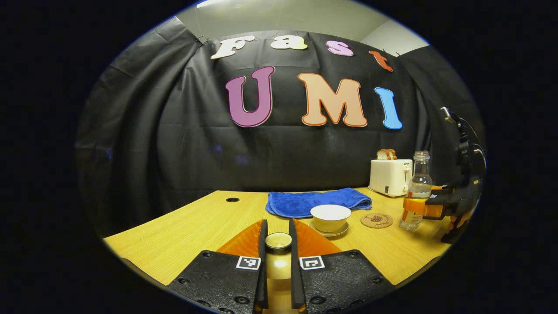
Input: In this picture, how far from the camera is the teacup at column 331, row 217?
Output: 9.3 inches
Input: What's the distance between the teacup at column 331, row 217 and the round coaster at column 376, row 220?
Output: 6.0 inches
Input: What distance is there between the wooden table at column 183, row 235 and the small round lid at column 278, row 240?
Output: 9.8 inches
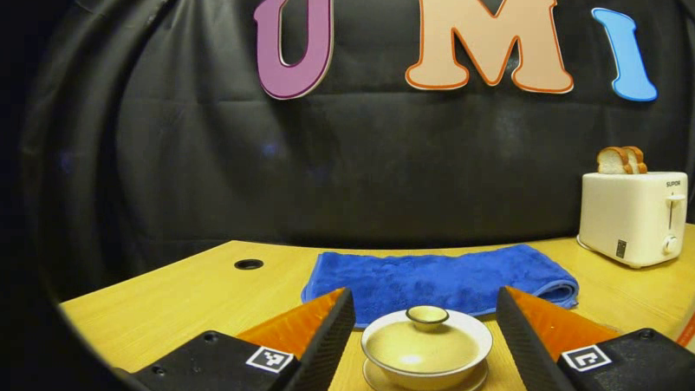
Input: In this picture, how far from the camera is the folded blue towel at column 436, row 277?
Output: 12.2 inches
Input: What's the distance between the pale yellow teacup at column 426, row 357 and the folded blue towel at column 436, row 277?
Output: 7.4 inches
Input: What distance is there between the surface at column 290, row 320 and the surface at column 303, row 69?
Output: 19.0 inches
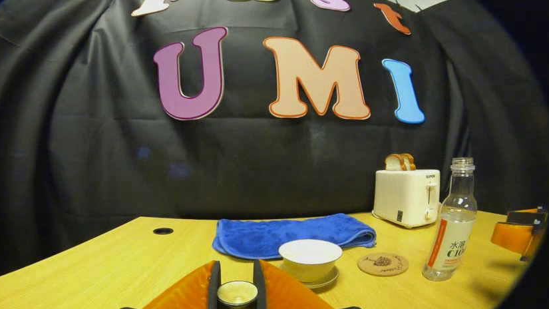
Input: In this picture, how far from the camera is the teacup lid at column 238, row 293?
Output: 3.4 inches
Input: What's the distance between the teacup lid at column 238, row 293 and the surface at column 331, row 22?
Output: 36.9 inches
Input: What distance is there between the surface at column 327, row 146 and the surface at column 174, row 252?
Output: 20.4 inches
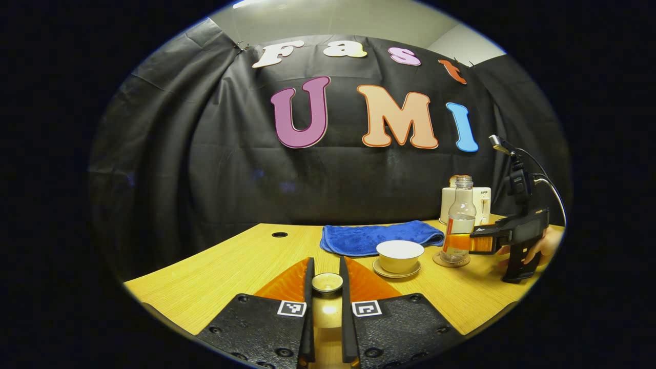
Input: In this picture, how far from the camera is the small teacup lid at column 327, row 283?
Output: 4.0 inches
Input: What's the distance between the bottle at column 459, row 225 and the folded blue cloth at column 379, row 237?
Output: 8.2 inches
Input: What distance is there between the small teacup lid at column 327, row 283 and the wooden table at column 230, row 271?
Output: 9.7 inches
